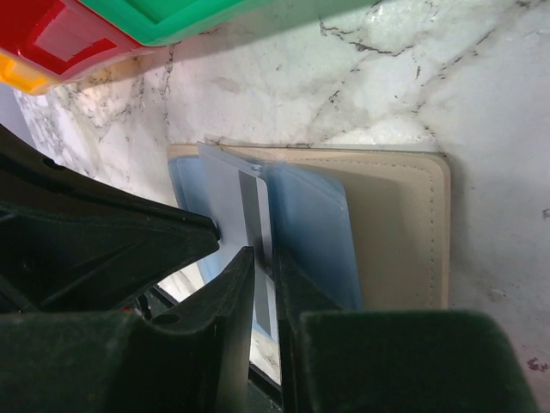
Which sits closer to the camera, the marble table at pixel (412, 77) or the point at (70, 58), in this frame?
marble table at pixel (412, 77)
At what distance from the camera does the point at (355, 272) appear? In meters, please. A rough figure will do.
0.11
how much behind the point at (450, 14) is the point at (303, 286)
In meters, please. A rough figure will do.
0.02
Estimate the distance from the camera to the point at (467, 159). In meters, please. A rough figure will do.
0.08
